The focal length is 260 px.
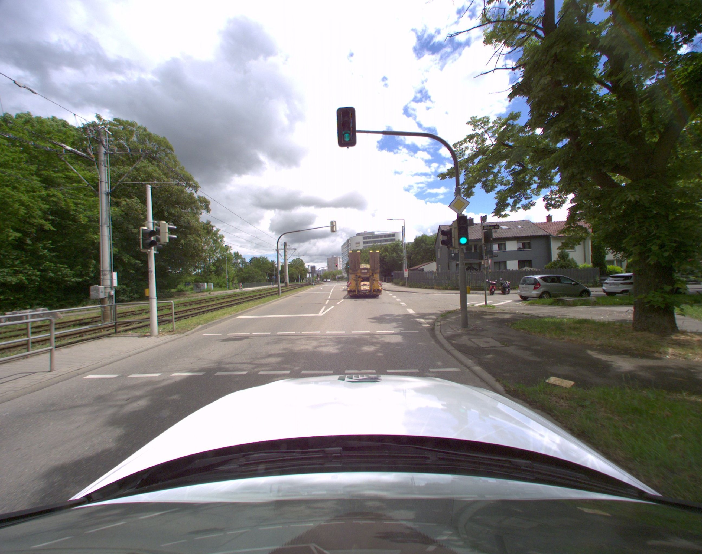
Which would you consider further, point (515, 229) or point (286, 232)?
point (515, 229)

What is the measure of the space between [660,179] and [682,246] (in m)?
1.40

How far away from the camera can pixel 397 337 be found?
22.0ft

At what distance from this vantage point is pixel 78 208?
18.9 meters

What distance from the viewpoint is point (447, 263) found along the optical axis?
37.7 m

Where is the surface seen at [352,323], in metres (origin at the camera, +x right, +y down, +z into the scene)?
(-0.10, 1.55, 8.47)

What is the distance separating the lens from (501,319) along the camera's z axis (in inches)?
330

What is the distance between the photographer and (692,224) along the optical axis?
4669 millimetres

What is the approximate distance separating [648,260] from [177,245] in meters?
32.0

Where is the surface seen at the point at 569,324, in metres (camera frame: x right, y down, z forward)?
(5.34, 1.20, 6.56)

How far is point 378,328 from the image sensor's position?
7.72m

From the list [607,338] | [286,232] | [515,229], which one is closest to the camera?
[607,338]

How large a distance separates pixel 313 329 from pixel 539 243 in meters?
38.1

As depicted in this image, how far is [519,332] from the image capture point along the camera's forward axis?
6.27m

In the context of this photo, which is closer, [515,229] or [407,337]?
[407,337]

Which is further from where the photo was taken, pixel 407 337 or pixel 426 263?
pixel 426 263

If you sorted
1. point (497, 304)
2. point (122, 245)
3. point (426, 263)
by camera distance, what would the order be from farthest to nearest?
point (426, 263), point (122, 245), point (497, 304)

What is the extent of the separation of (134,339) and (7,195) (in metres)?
15.5

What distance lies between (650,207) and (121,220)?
3397 centimetres

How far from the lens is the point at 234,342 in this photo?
6388 millimetres

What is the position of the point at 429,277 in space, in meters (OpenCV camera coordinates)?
(8.06, 0.17, 28.71)

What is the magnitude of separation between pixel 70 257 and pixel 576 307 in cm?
3222

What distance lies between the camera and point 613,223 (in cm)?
531
